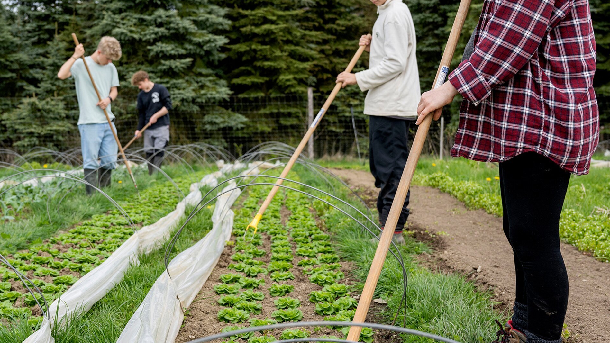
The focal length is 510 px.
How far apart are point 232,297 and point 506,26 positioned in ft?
6.39

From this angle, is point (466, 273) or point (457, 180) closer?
point (466, 273)

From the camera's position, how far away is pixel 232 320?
259cm

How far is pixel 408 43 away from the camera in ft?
11.6

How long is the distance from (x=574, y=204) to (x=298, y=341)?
4.23 metres

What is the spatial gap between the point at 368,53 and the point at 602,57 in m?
6.29

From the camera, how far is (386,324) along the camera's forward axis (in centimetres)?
253

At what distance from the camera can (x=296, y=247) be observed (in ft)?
13.1

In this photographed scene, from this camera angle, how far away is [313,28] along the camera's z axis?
14611mm

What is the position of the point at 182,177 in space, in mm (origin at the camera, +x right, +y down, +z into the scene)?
(-1792, 89, 7437)

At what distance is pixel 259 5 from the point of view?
13.6 meters

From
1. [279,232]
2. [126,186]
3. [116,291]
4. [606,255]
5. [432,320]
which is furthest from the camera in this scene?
[126,186]

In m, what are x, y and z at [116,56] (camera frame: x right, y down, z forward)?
(-2.06, -1.25, 5.55)

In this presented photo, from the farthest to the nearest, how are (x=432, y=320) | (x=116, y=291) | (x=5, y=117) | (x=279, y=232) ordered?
(x=5, y=117)
(x=279, y=232)
(x=116, y=291)
(x=432, y=320)

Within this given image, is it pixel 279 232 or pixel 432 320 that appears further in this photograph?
pixel 279 232

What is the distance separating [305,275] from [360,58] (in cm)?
1225

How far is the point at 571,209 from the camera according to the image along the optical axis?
14.5ft

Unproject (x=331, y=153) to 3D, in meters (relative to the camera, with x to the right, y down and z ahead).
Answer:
(0.70, -0.49, 13.78)

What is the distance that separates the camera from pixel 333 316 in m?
2.62

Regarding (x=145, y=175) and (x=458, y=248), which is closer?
(x=458, y=248)

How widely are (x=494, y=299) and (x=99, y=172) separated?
4.17m

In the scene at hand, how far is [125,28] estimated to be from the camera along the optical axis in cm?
1157

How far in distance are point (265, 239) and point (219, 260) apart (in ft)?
2.24
